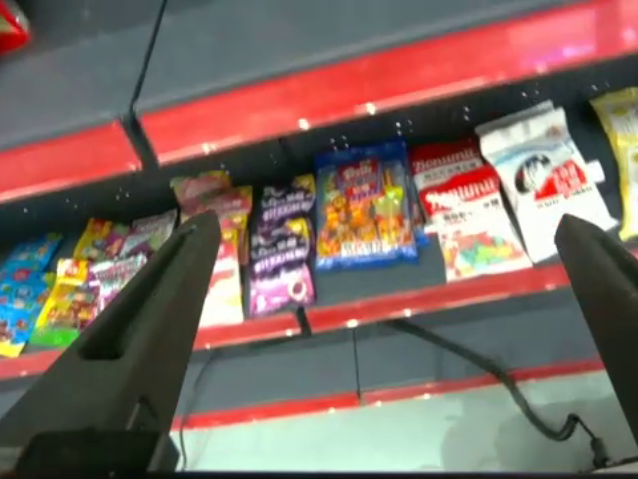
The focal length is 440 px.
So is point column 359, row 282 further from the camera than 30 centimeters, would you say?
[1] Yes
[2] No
[1]
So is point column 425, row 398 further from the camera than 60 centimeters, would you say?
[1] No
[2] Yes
[2]
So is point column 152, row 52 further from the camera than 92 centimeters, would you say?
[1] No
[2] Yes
[1]
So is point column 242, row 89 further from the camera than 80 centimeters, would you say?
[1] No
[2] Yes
[1]
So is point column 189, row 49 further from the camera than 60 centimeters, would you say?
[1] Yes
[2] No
[2]
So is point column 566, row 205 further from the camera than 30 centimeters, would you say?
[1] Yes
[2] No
[1]
